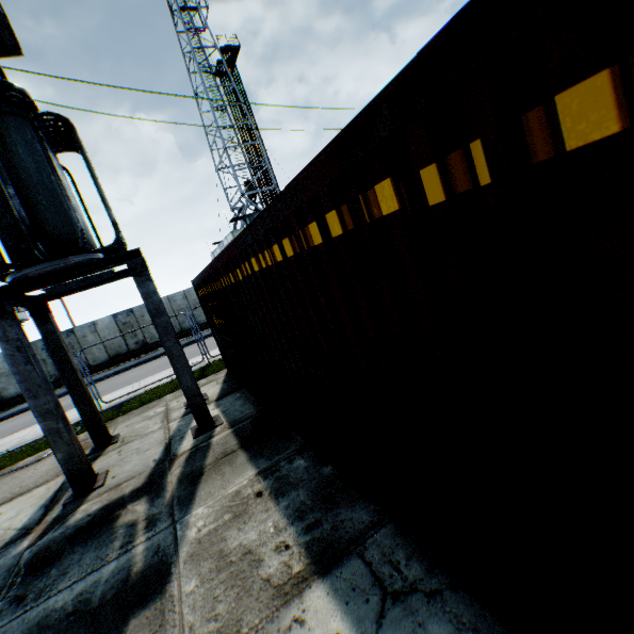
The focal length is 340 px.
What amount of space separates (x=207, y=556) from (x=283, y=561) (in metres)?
0.91

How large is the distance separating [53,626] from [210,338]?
19410 millimetres

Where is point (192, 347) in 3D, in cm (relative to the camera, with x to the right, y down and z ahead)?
(-758, 185, 2063)

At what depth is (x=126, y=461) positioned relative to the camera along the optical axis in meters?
6.51

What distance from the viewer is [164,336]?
6.32 m

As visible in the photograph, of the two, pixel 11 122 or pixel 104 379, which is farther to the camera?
pixel 104 379

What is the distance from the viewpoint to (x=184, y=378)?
21.2 feet

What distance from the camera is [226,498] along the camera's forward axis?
14.0ft

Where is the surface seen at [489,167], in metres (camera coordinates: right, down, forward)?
(0.62, -0.54, 1.22)

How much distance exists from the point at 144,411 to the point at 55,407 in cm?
408

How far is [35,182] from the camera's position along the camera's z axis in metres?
5.30

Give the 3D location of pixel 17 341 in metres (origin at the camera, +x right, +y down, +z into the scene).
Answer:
(-4.80, 0.39, 5.42)

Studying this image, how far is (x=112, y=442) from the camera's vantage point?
305 inches

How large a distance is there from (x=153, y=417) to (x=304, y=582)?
283 inches

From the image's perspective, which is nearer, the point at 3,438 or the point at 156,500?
the point at 156,500

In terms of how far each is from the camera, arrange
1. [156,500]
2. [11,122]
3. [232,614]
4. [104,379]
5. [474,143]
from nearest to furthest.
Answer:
[474,143] < [232,614] < [156,500] < [11,122] < [104,379]

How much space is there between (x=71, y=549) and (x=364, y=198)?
18.1 feet

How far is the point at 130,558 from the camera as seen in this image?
3804mm

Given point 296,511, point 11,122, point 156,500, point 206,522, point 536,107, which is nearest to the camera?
point 536,107

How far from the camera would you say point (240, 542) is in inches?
137

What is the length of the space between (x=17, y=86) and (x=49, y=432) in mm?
5530

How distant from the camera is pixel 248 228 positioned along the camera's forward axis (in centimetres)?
378

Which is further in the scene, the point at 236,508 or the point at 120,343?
the point at 120,343
